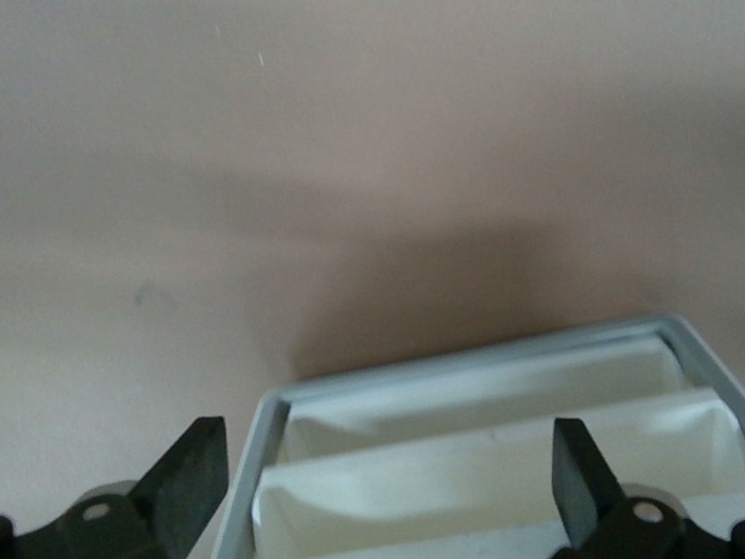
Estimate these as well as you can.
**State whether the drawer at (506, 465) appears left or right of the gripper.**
Right.

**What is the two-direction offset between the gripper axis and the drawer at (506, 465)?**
5.4 cm right, 6.9 cm down.

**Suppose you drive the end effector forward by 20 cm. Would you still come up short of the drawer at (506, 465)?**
Nope.

